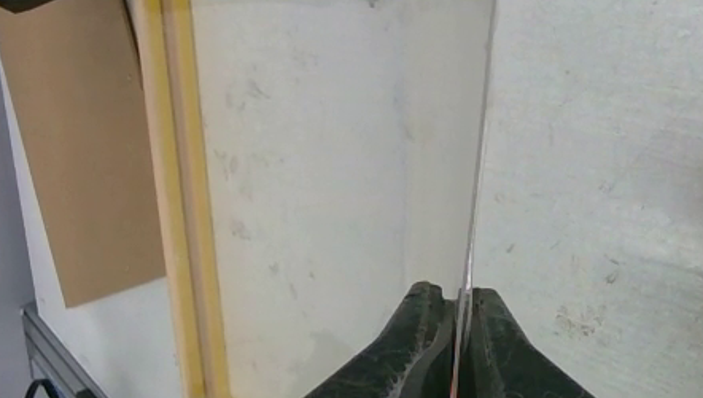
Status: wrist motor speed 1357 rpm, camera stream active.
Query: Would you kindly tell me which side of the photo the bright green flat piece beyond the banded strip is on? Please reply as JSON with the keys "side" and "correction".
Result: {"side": "left", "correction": "The flat piece is brown, not bright green."}
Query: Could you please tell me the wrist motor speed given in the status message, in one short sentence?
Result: The wrist motor speed is 1357 rpm.
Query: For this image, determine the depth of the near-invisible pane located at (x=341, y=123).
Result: 27.3 cm
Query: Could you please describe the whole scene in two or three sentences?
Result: A dark two-jawed gripper is holding a thin, clear sheet by its edge above a scuffed, whitish surface. To the left there is a pale strip with yellow bands along it, and beyond that lies a flat brown piece that looks like cardboard.
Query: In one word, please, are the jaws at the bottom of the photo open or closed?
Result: Closed
